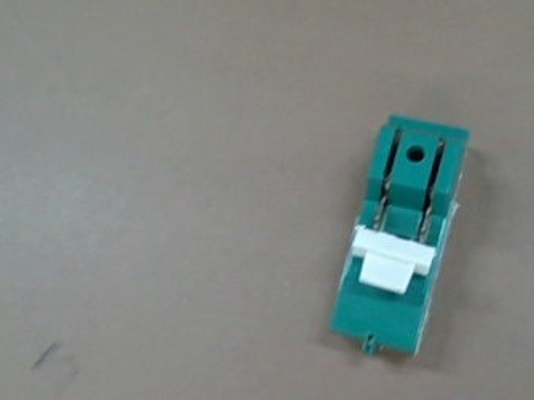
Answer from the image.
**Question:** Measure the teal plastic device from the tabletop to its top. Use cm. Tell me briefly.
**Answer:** In this pose, the height of the teal plastic device is 4.7 centimeters.

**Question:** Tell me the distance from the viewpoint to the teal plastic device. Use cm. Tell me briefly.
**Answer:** The camera is separated from the teal plastic device by 28.9 centimeters.

